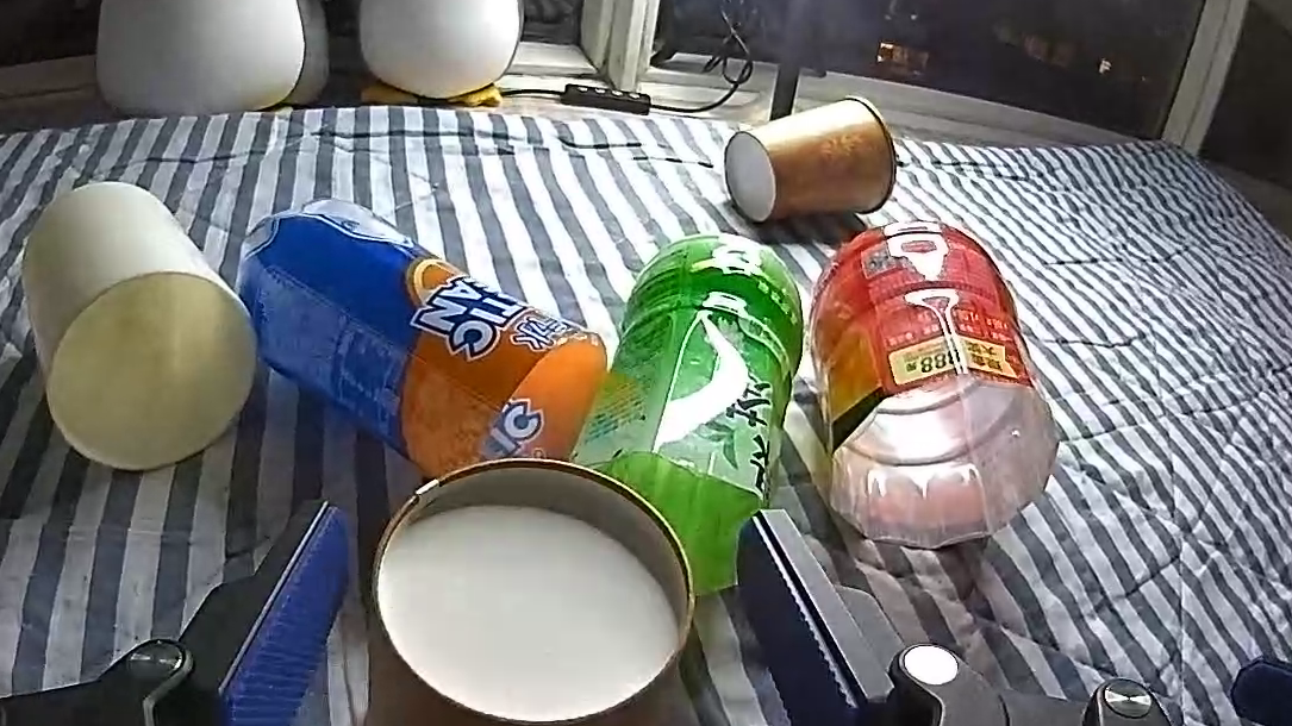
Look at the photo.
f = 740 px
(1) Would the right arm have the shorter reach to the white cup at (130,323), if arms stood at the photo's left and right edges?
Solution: no
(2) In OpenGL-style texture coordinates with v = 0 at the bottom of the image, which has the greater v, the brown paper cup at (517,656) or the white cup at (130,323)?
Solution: the white cup
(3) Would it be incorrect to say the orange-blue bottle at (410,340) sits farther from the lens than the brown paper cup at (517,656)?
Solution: no
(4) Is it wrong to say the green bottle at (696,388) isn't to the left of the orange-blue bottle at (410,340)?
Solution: no
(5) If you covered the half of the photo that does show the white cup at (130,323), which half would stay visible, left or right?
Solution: right
